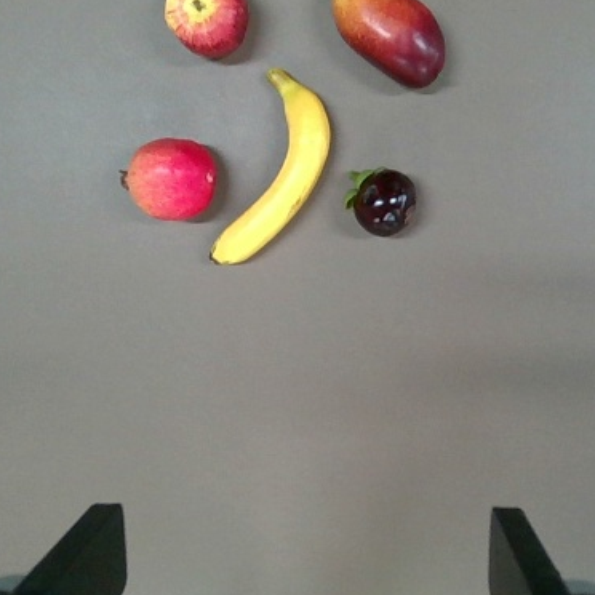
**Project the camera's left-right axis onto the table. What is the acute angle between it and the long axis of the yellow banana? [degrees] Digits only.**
72

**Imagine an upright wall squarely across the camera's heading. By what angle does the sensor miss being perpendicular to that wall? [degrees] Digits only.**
12

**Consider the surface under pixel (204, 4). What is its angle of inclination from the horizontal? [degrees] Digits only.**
3

